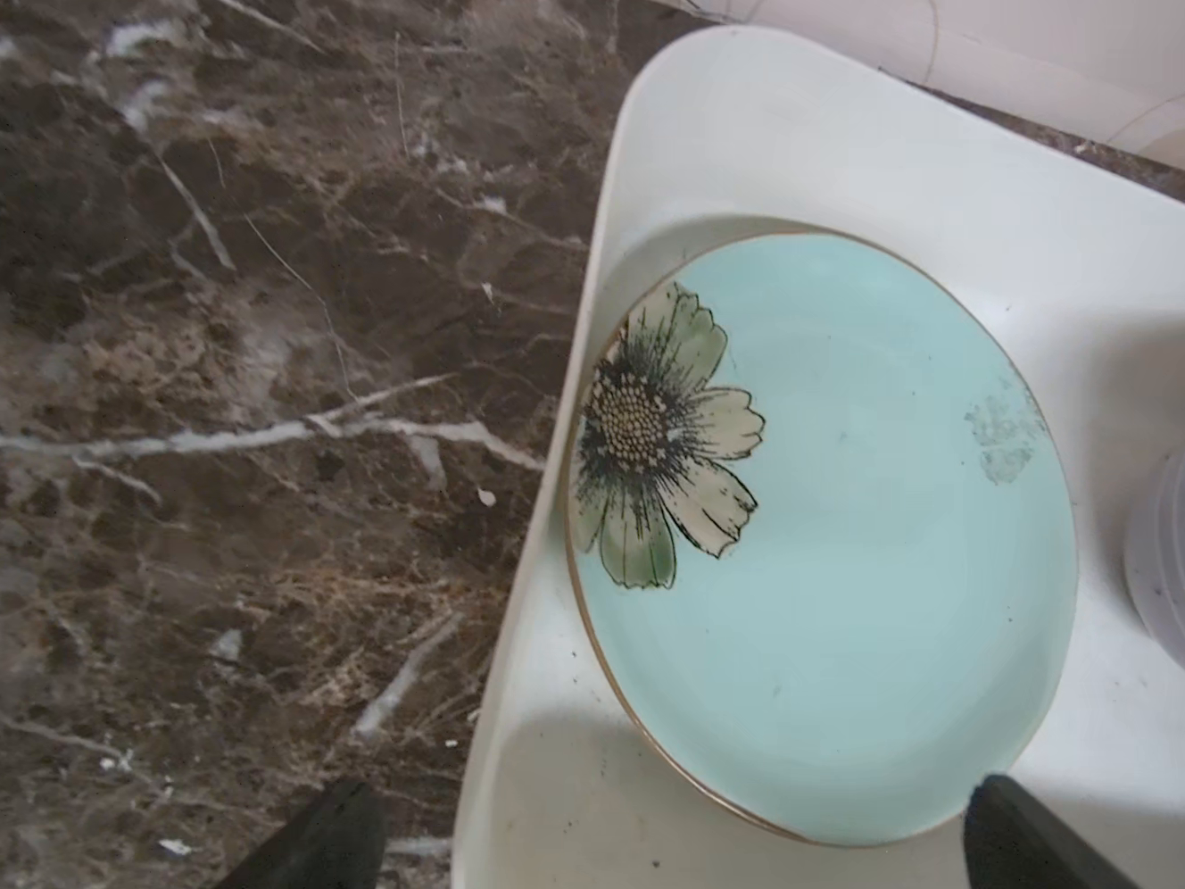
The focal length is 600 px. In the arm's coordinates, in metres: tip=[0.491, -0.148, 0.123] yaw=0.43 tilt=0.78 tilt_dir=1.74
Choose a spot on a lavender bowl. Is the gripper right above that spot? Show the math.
Lavender bowl: pixel (1184, 569)
Spot straight below the gripper: (579, 741)
Gap right in the picture ≈ 0.205 m
Gap up in the picture ≈ 0.051 m
Picture right, in the arm's axes = (cos(yaw), sin(yaw)) = (cos(0.43), sin(0.43)) = (0.909, 0.417)
Picture up, in the arm's axes = (-sin(yaw), cos(yaw)) = (-0.417, 0.909)
Move = gap right × picture right + gap up × picture up = 0.205 × (0.909, 0.417) + 0.051 × (-0.417, 0.909) = (0.165, 0.132) m
Target = tip + move = (0.491, -0.148) + (0.165, 0.132) = (0.656, -0.016) m
Distance to move = √(0.165² + 0.132²) = 0.211 m
Lined up (within 0.02 m)? 0.211 ≥ 0.02, so no
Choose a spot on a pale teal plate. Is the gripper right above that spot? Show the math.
Pale teal plate: pixel (823, 543)
Spot straight below the gripper: (579, 741)
Gap right in the picture ≈ 0.084 m
Gap up in the picture ≈ 0.061 m
Picture right, in the arm's axes = (cos(yaw), sin(yaw)) = (cos(0.43), sin(0.43)) = (0.909, 0.417)
Picture up, in the arm's axes = (-sin(yaw), cos(yaw)) = (-0.417, 0.909)
Move = gap right × picture right + gap up × picture up = 0.084 × (0.909, 0.417) + 0.061 × (-0.417, 0.909) = (0.051, 0.090) m
Target = tip + move = (0.491, -0.148) + (0.051, 0.090) = (0.542, -0.058) m
Distance to move = √(0.051² + 0.090²) = 0.103 m
Lined up (within 0.02 m)? 0.103 ≥ 0.02, so no
